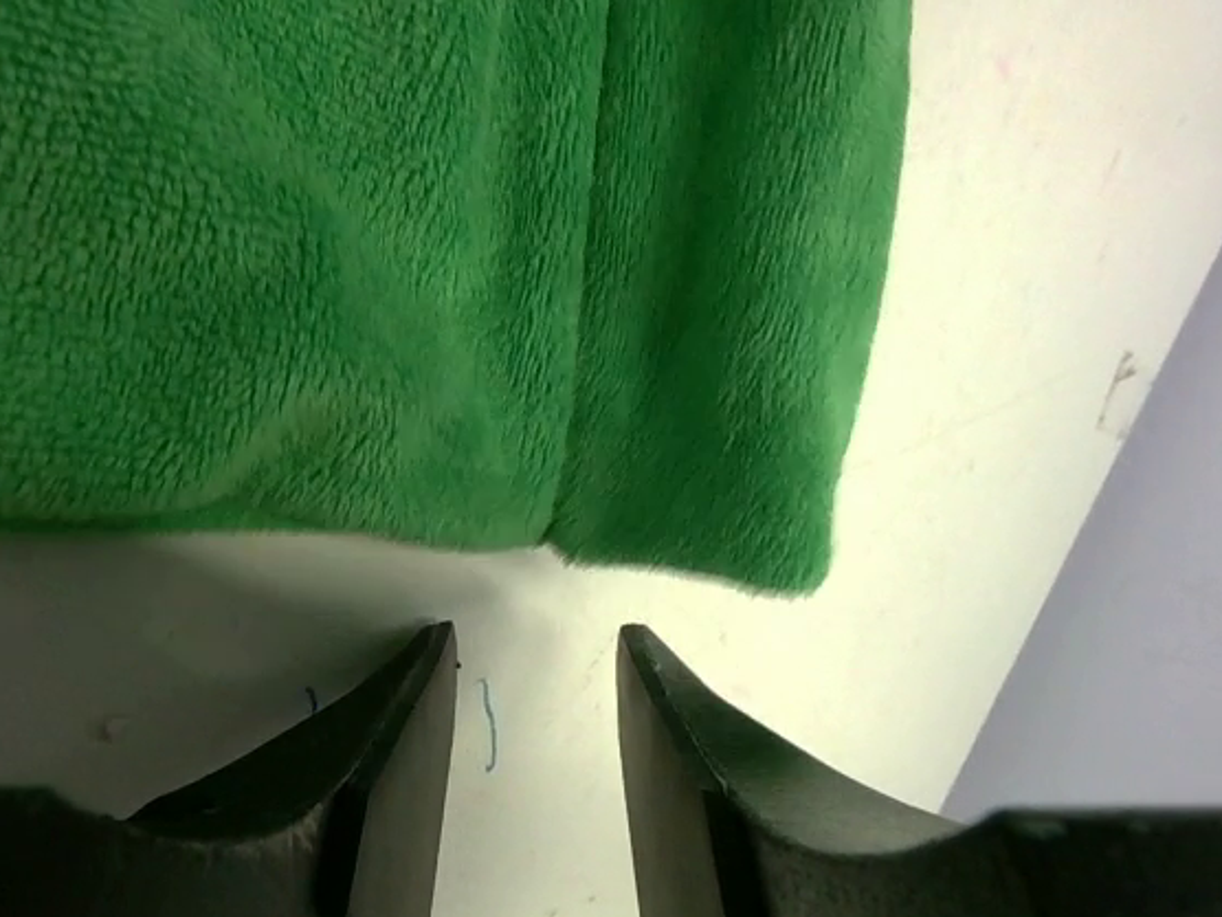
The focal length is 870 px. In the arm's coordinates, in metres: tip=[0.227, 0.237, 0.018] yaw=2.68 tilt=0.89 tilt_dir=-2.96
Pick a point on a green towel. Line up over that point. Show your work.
Green towel: at (434, 273)
Where the gripper would land: (476, 615)
Gap right in the image ≈ -0.021 m
Gap up in the image ≈ 0.063 m
Image right, in the arm's axes = (cos(yaw), sin(yaw)) = (cos(2.68), sin(2.68)) = (-0.895, 0.445)
Image up, in the arm's axes = (-sin(yaw), cos(yaw)) = (-0.445, -0.895)
Move = gap right * image right + gap up * image up = -0.021 * (-0.895, 0.445) + 0.063 * (-0.445, -0.895) = (-0.009, -0.066) m
New position = tip + move = (0.227, 0.237) + (-0.009, -0.066) = (0.218, 0.171) m
Length of the move = sqrt((-0.009)^2 + (-0.066)^2) = 0.067 m
Lined up to begin with (within 0.02 m)? 0.067 >= 0.02, so no
